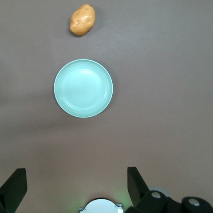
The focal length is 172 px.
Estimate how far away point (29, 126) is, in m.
0.624
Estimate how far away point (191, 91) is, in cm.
60.0
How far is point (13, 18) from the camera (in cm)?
53.8
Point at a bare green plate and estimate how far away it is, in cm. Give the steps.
Location: (83, 88)
Opposite edges: (53, 88), (112, 88)
Size in the image = 112 − 53 = 59 px
Real size ≈ 19.9 cm
Distance from the camera = focal length × real size ÷ size in the image = 172 × 19.9 ÷ 59 = 58.0 cm
